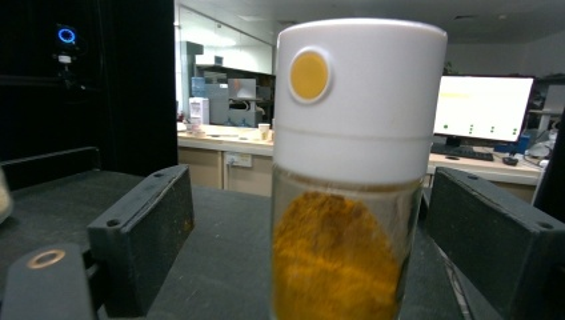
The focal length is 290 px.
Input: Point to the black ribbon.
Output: I can't answer that: there isn't a black ribbon in the photo.
Input: Compare the depth of the point at (491, 100) and the point at (312, 240); which is closer to the camera?
Output: the point at (312, 240)
Input: The point at (116, 140) is it farther from camera than the jar? Yes or no?
Output: yes
Input: Camera-to-point at (536, 170) range, in feet?
Output: around 4.0 ft
